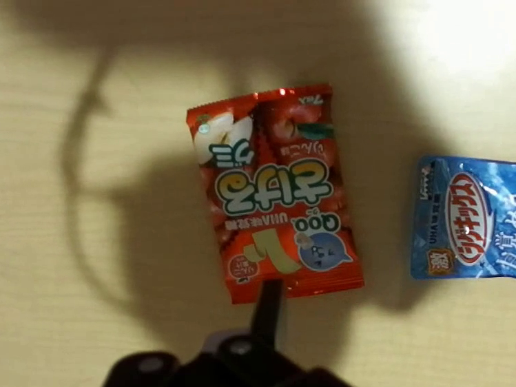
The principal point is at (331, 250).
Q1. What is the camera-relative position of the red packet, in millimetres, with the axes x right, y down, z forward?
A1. (-39, -36, 345)

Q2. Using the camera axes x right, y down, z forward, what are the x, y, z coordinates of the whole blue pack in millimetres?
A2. (118, -19, 354)

